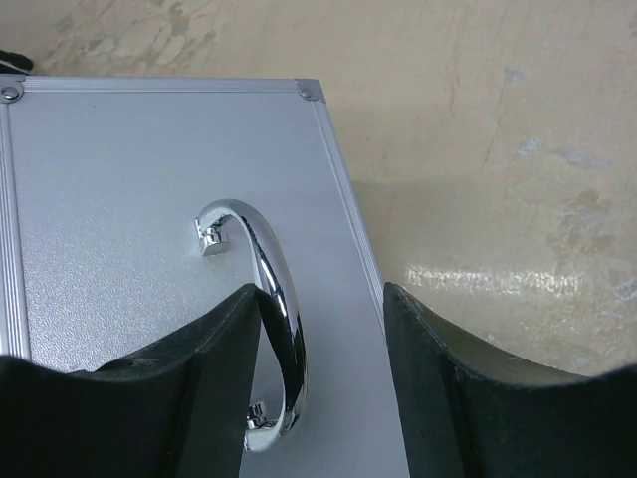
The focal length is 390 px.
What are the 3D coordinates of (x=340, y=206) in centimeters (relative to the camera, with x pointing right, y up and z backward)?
(0.7, 1.8, -18.2)

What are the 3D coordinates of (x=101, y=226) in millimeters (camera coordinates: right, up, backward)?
(-91, 8, -157)

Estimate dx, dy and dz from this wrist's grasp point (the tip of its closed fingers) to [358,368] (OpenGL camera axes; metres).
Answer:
(0.015, -0.033, -0.012)

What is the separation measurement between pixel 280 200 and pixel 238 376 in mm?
90

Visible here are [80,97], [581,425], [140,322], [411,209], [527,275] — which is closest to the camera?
[581,425]

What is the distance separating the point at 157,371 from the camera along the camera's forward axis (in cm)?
6.5

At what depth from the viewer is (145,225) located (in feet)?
0.532

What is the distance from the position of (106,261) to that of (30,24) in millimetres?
580

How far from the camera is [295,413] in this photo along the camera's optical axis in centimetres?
12.7

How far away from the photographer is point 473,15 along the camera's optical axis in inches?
14.40

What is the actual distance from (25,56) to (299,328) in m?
0.608

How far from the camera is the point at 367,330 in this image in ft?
0.549

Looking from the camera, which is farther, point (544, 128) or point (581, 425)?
point (544, 128)

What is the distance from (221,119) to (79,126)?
60mm

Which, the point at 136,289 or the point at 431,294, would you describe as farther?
the point at 431,294

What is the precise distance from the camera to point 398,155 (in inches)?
14.24

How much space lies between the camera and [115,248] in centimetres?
15.5

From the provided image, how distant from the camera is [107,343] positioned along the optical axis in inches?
5.51

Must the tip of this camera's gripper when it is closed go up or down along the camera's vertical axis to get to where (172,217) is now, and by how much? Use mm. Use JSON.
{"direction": "up", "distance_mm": 30}

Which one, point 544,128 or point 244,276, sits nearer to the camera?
point 244,276

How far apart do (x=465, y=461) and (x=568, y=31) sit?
40.0 cm

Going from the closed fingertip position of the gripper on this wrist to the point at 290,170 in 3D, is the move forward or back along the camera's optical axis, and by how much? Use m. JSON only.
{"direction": "forward", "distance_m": 0.036}

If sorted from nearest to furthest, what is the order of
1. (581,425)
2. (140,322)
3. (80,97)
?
(581,425) → (140,322) → (80,97)

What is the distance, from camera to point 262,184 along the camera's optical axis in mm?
179

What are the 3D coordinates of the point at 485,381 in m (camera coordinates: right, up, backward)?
(0.023, -0.020, -0.056)

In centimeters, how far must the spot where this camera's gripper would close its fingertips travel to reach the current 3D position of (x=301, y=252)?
2.7

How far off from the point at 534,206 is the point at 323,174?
0.222 m
